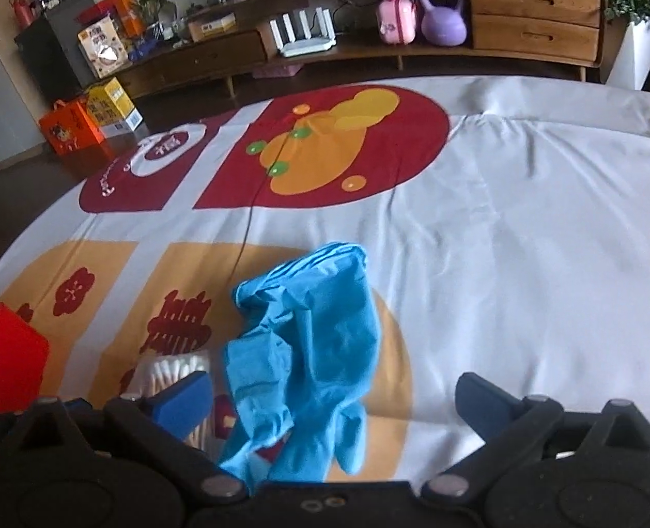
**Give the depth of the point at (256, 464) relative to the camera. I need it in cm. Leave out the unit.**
16.2

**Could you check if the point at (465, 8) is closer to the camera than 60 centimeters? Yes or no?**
No.

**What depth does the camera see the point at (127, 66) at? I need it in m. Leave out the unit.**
1.611

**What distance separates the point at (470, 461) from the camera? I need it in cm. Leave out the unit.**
6.1

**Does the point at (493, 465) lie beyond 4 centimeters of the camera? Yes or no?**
Yes.

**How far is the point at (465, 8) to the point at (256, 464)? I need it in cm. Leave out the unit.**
151.8

